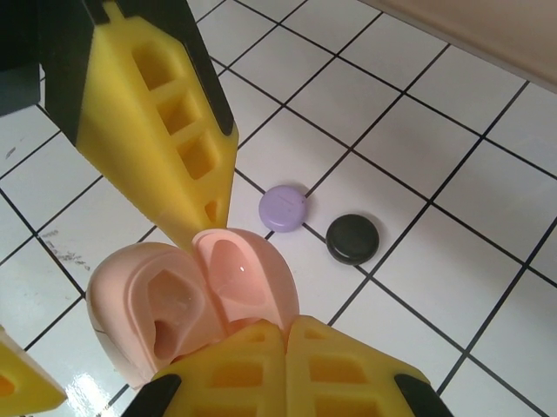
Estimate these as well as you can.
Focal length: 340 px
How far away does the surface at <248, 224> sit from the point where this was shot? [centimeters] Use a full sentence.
Looking through the camera, the surface at <248, 224> is about 35.5 centimeters away.
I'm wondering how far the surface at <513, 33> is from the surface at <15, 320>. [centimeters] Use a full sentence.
The actual distance between the surface at <15, 320> and the surface at <513, 33> is close to 62.5 centimeters.
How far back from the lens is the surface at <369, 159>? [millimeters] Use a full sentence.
In this image, the depth of the surface at <369, 159> is roughly 371 millimeters.
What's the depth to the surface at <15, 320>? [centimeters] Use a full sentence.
The distance between the lens and the surface at <15, 320> is 34.0 centimeters.
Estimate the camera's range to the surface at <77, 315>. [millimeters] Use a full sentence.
Along the camera's viewing axis, the surface at <77, 315> is 335 millimeters out.
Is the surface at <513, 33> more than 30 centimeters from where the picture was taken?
yes
